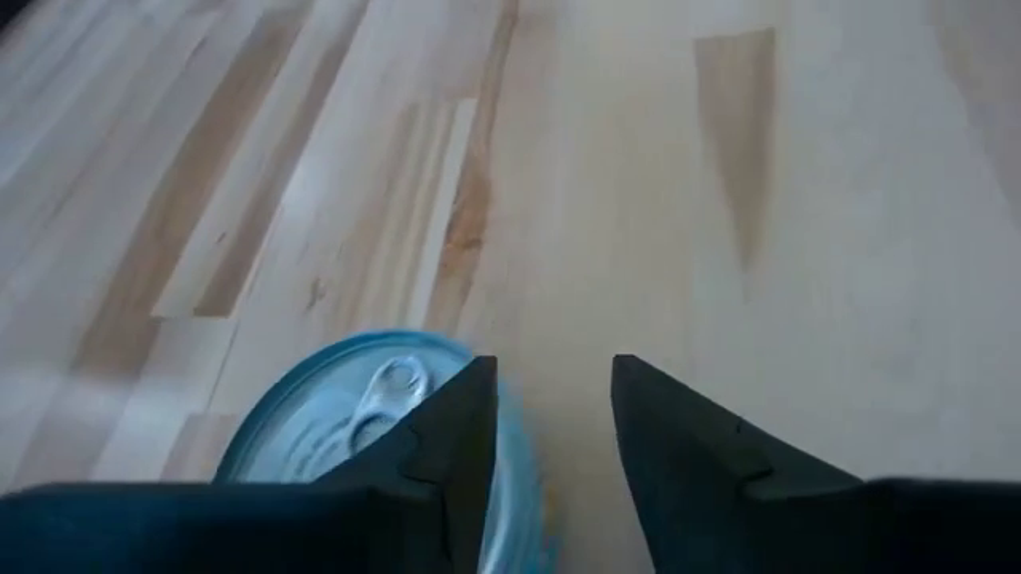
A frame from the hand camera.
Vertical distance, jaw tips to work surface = 4.5cm.
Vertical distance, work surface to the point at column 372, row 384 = 2.3cm.
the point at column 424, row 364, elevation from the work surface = 2.0cm.
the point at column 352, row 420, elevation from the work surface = 2.4cm.
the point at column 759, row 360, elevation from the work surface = 0.0cm.
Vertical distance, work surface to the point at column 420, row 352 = 1.9cm.
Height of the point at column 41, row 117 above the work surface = 0.0cm.
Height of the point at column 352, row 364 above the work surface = 2.1cm.
